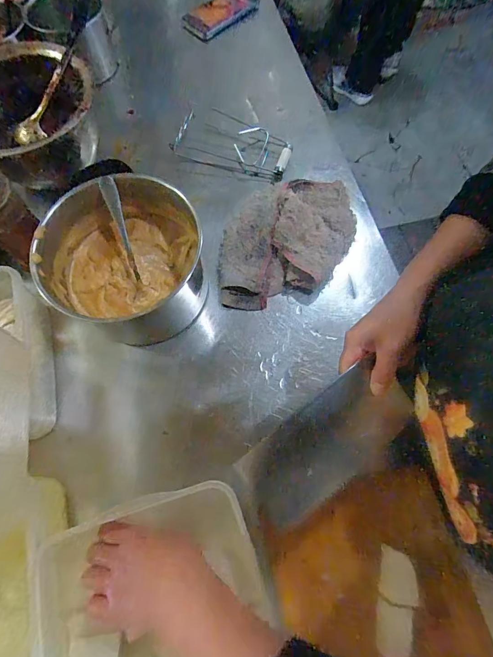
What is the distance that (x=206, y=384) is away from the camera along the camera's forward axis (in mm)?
469

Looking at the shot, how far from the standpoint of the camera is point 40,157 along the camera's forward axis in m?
0.517

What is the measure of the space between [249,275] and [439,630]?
458 mm

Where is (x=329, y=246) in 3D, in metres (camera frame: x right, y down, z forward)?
(0.117, -0.116, 0.490)

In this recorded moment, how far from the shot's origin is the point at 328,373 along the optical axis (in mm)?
466

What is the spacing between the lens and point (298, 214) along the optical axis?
0.490 m

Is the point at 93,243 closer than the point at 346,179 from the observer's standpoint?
Yes

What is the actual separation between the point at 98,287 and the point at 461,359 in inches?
16.96

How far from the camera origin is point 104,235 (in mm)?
486

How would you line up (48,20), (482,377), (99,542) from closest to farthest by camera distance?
(482,377)
(99,542)
(48,20)

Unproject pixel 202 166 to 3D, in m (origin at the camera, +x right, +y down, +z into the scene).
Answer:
(-0.075, -0.274, 0.584)

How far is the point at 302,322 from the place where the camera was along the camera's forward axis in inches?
19.36

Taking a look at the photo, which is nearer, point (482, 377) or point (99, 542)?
point (482, 377)

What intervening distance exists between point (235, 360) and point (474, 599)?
1.226 feet

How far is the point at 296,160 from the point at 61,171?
374 mm

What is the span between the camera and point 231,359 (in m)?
0.481

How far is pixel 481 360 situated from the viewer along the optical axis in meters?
0.304

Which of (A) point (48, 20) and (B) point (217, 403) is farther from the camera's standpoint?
(A) point (48, 20)

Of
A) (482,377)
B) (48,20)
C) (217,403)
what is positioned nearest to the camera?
(482,377)

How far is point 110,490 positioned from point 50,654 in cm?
15.3

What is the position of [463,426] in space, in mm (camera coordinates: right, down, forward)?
(169, 76, 274)

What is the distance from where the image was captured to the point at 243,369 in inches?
18.74

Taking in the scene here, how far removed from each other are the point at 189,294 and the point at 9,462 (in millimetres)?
279
